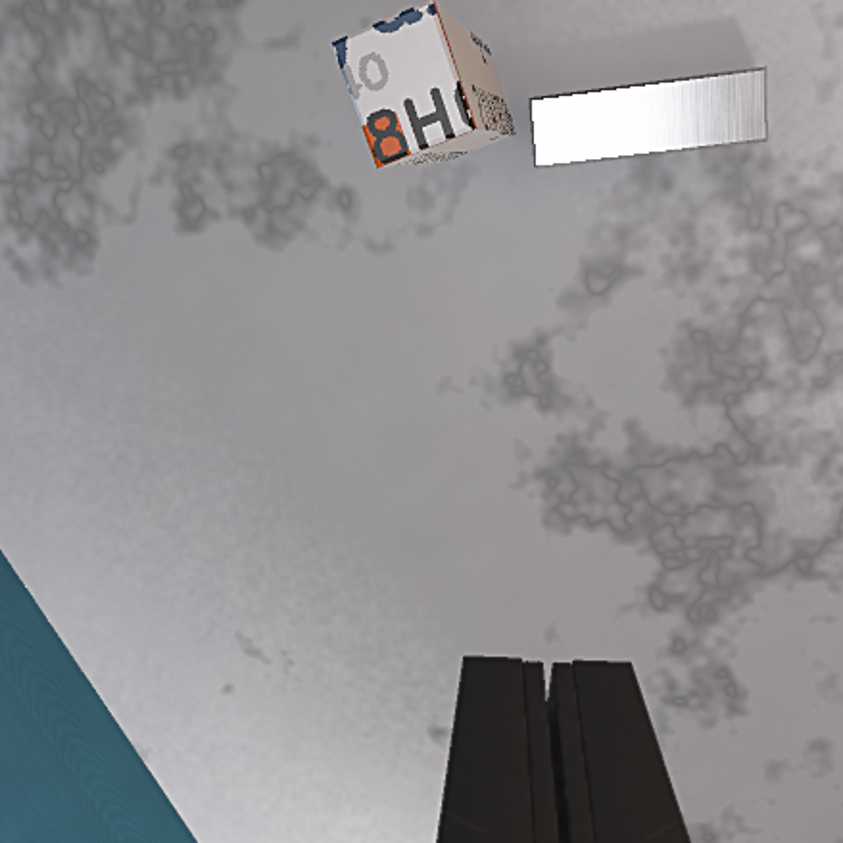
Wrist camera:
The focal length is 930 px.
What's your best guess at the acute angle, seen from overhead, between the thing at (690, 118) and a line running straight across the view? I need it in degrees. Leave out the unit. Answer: 7
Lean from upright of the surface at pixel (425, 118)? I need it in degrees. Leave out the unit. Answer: 90
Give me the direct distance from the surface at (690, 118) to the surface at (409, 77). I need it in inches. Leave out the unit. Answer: 3.6
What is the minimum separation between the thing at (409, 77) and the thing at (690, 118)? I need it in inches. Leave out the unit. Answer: 0.2
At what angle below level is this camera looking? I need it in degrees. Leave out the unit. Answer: 71
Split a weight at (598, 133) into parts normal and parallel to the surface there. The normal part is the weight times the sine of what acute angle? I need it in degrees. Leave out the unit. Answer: 90
